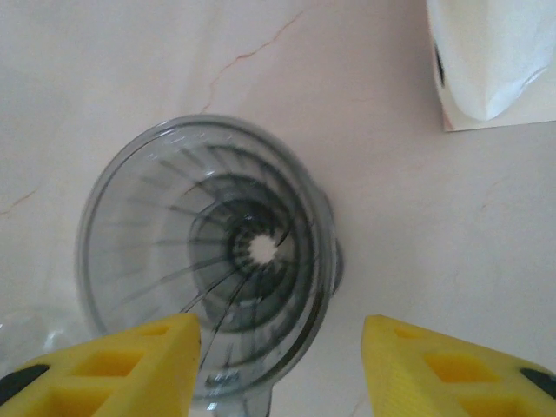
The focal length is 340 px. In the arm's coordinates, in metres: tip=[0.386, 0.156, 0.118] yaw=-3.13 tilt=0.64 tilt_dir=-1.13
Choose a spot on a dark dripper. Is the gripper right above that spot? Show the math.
Dark dripper: at (208, 252)
Spot straight below the gripper: (299, 316)
Offset right in the picture ≈ -0.062 m
Offset up in the picture ≈ 0.020 m
Picture right, in the arm's axes = (cos(yaw), sin(yaw)) = (cos(-3.13), sin(-3.13)) = (-1.000, -0.012)
Picture up, in the arm's axes = (-sin(yaw), cos(yaw)) = (0.012, -1.000)
Move = offset right * picture right + offset up * picture up = -0.062 * (-1.000, -0.012) + 0.020 * (0.012, -1.000) = (0.062, -0.019) m
Goal = tip + move = (0.386, 0.156) + (0.062, -0.019) = (0.448, 0.137) m
Length of the move = sqrt(0.062^2 + (-0.019)^2) = 0.065 m
Lined up (within 0.02 m)? 0.065 >= 0.02, so no
